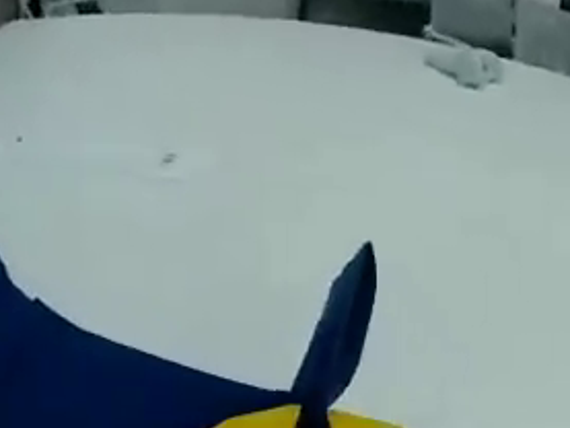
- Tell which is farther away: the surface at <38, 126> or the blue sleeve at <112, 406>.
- the surface at <38, 126>
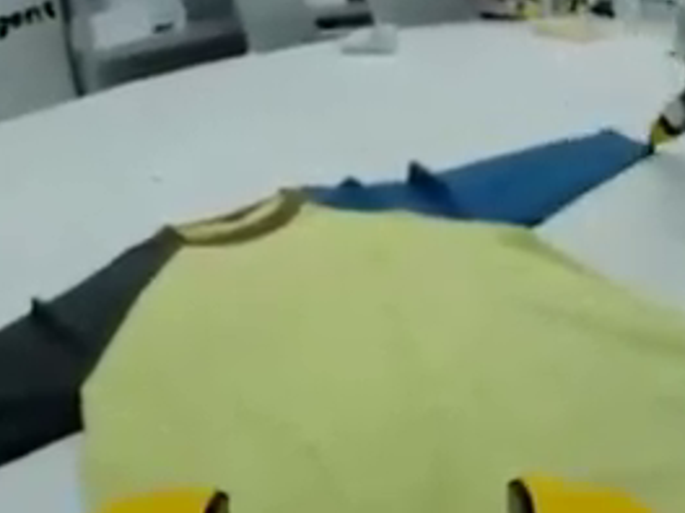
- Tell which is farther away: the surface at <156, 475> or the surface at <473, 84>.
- the surface at <473, 84>
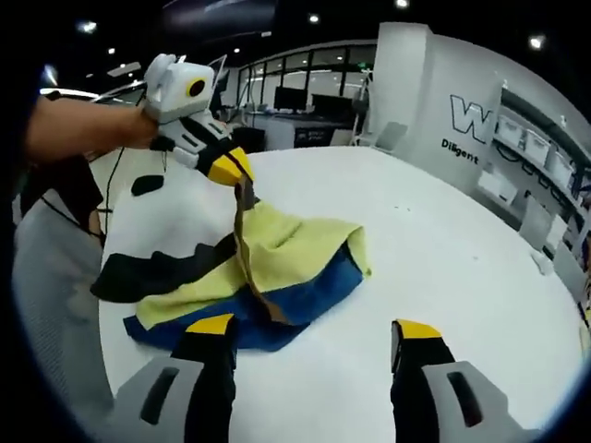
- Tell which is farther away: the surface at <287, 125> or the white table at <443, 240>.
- the surface at <287, 125>
